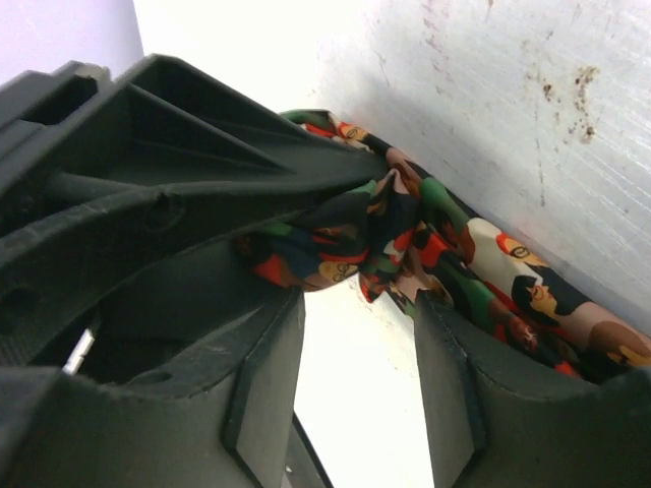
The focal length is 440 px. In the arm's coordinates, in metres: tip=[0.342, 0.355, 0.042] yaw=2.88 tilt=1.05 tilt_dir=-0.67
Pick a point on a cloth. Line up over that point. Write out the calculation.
Cloth: pixel (396, 231)
Where the gripper would land: (396, 283)
Gap right in the image ≈ 0.004 m
Gap up in the image ≈ 0.024 m
Image right, in the arm's axes = (cos(yaw), sin(yaw)) = (cos(2.88), sin(2.88)) = (-0.966, 0.259)
Image up, in the arm's axes = (-sin(yaw), cos(yaw)) = (-0.259, -0.966)
Move = gap right × image right + gap up × image up = 0.004 × (-0.966, 0.259) + 0.024 × (-0.259, -0.966) = (-0.010, -0.022) m
New position = tip + move = (0.342, 0.355) + (-0.010, -0.022) = (0.332, 0.333) m
Distance to move = √((-0.010)² + (-0.022)²) = 0.024 m
Lined up before moving (within 0.02 m)? 0.024 ≥ 0.02, so no
